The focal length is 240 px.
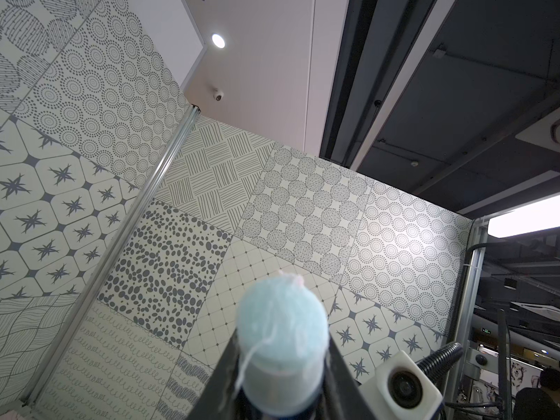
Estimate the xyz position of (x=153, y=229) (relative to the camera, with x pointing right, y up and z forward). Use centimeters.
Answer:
(-42.5, -6.1, 79.3)

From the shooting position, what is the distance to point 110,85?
0.58m

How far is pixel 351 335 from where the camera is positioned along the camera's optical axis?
670mm

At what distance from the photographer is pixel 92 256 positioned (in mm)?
717

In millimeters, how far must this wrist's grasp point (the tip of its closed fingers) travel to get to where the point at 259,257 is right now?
653

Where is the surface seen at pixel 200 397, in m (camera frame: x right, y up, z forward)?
(-0.019, -0.042, 0.057)

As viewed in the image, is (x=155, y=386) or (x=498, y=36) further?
(x=498, y=36)

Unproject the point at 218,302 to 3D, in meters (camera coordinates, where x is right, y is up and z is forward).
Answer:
(-0.183, -0.260, 0.715)

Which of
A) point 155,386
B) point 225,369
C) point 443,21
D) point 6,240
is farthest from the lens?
point 443,21

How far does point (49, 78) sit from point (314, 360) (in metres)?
0.68

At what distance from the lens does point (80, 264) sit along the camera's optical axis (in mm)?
686

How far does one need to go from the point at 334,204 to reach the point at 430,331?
0.43m

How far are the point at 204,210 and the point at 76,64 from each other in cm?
45.5

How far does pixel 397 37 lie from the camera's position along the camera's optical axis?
2088mm

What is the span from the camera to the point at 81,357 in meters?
0.71

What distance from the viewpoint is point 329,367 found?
0.214ft

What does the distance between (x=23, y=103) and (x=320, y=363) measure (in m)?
0.66

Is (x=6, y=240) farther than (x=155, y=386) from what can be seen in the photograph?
No

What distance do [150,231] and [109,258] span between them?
0.14 meters

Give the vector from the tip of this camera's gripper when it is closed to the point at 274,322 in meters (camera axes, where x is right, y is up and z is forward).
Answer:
(-0.002, 0.021, -0.036)

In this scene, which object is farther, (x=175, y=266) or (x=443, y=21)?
(x=443, y=21)

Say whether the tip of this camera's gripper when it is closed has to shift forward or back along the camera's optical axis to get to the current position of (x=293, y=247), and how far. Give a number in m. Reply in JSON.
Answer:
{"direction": "forward", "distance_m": 0.644}

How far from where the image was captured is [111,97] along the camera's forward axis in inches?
23.44

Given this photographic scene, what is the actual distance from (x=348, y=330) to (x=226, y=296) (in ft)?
1.19

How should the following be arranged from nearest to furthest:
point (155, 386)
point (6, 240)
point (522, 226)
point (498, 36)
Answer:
point (6, 240) → point (522, 226) → point (155, 386) → point (498, 36)

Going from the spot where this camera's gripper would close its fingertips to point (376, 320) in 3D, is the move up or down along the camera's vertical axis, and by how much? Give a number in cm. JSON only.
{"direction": "down", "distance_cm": 24.4}

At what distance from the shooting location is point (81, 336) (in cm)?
72.1
